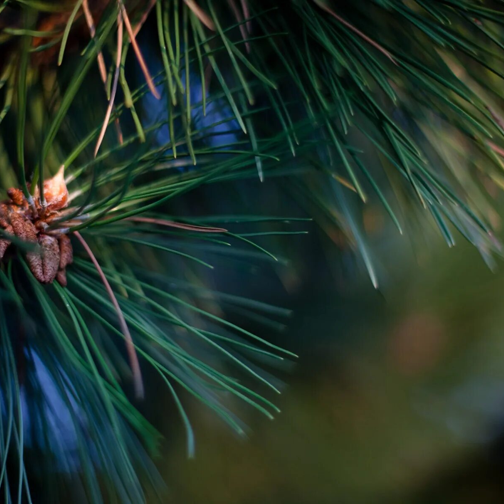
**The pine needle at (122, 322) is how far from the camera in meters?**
around 0.286 metres

